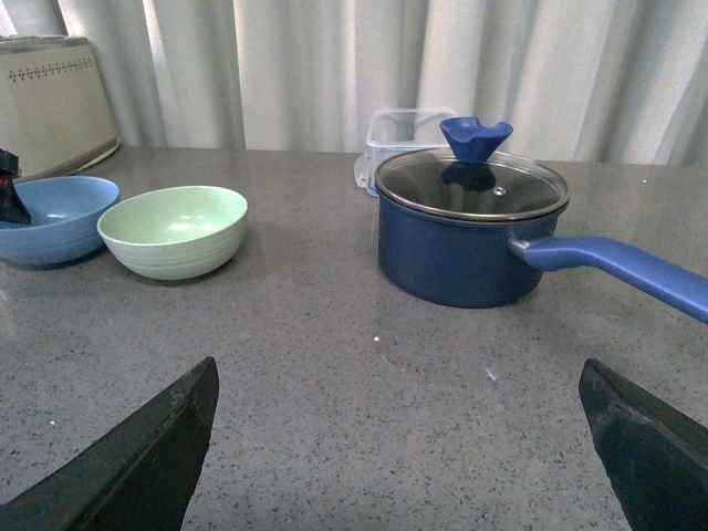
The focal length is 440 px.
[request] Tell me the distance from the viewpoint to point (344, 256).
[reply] 17.9 inches.
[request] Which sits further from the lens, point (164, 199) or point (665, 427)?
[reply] Point (164, 199).
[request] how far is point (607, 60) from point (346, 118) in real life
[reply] 16.1 inches.
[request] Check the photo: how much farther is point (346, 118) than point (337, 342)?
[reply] 16.0 inches.
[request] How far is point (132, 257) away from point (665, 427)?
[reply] 15.1 inches.
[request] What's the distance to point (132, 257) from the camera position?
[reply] 14.6 inches.
